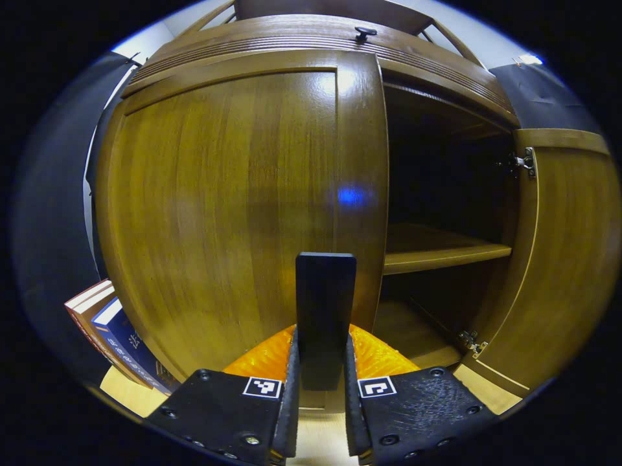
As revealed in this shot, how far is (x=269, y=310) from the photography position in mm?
165

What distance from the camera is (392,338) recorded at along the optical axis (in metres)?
0.377

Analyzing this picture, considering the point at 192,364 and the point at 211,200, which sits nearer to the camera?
the point at 211,200

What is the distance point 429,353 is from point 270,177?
0.458 metres

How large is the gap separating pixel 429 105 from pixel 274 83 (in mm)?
195

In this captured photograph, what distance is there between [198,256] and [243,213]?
5.6 cm

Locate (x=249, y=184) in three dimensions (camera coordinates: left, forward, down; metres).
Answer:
(0.046, 0.145, -0.041)

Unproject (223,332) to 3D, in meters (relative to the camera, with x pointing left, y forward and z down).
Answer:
(0.088, 0.170, 0.111)

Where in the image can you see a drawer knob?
(365, 30)

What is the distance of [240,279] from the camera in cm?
15.8

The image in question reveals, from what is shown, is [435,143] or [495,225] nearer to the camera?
[495,225]

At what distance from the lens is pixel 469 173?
300 millimetres

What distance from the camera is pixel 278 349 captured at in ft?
0.325

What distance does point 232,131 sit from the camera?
0.133m

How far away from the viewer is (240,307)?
0.536 feet

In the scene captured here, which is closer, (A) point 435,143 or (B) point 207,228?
(B) point 207,228

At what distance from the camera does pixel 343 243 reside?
6.20 inches

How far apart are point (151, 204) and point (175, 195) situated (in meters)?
0.030
